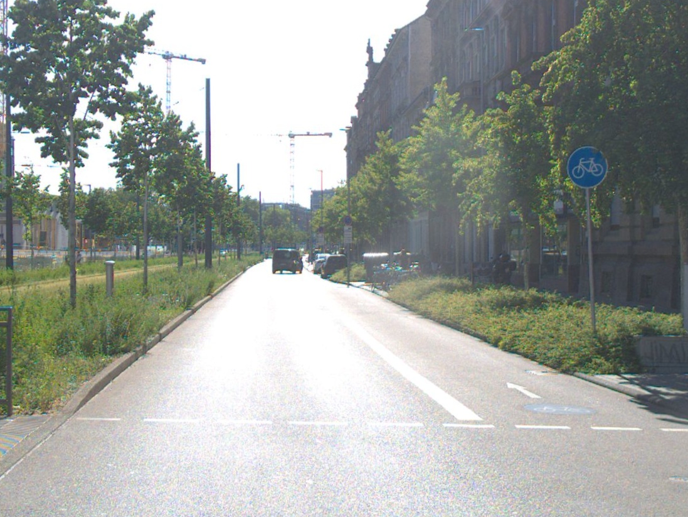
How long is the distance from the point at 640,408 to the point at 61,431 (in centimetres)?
609

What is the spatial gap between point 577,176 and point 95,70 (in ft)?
26.2

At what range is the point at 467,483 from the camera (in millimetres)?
7105

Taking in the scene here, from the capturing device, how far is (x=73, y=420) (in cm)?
912

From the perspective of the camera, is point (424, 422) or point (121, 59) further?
point (121, 59)

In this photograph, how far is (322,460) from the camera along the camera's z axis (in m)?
7.56

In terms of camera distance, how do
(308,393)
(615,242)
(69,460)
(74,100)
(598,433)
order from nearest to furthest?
(69,460), (598,433), (308,393), (74,100), (615,242)

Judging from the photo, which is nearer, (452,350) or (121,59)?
(121,59)

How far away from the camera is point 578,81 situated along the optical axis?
662 inches

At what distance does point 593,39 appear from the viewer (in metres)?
16.0

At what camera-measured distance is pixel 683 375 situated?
13.6 meters

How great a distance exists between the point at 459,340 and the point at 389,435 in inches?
433

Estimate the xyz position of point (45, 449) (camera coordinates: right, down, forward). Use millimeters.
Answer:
(-2340, 1425, 7836)

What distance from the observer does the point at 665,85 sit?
1579 centimetres

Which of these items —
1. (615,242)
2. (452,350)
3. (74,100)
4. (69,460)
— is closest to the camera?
(69,460)

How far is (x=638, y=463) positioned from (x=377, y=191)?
48.4 m

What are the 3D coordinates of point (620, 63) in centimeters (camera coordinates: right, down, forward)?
(438, -295, 1628)

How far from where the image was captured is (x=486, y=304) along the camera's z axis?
78.4 ft

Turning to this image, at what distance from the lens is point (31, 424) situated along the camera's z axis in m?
8.79

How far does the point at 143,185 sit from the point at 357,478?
20118 millimetres

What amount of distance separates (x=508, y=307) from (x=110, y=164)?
10987mm

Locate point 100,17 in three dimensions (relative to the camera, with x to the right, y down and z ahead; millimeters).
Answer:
(-3903, -3662, 16004)

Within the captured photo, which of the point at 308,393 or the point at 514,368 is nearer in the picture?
the point at 308,393
